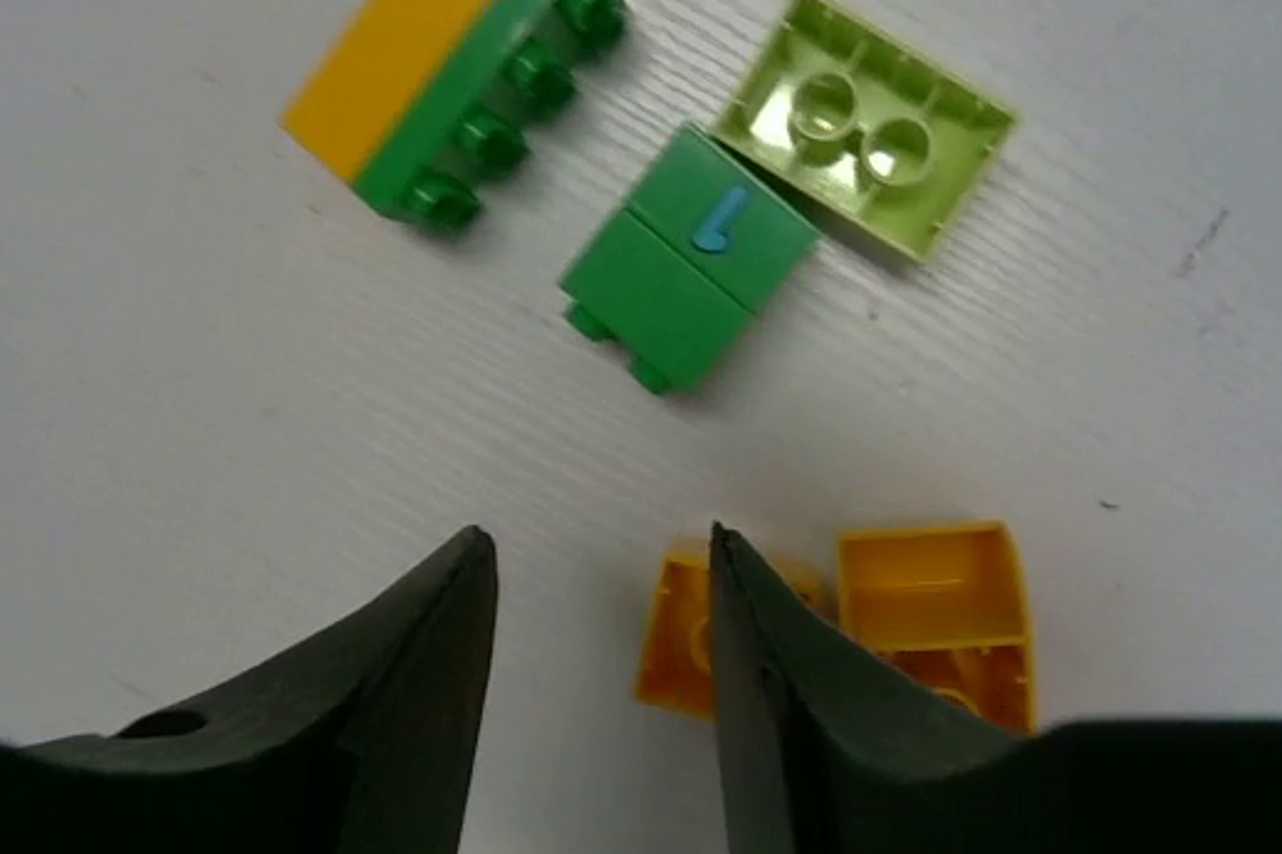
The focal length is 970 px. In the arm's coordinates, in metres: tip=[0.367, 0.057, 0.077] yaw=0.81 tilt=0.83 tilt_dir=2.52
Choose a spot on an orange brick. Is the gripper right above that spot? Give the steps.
Orange brick: pixel (679, 632)
Where the gripper would land: (660, 497)
Error right in the picture ~ 0.006 m
Error up in the picture ~ -0.026 m
Picture right, in the arm's axes = (cos(yaw), sin(yaw)) = (cos(0.81), sin(0.81)) = (0.689, 0.724)
Picture up, in the arm's axes = (-sin(yaw), cos(yaw)) = (-0.724, 0.689)
Move = error right * picture right + error up * picture up = 0.006 * (0.689, 0.724) + (-0.026) * (-0.724, 0.689) = (0.023, -0.014) m
Target = tip + move = (0.367, 0.057) + (0.023, -0.014) = (0.390, 0.043) m
Distance to move = sqrt(0.023**2 + (-0.014)**2) = 0.027 m
Lined up (within 0.02 m)? 0.027 >= 0.02, so no
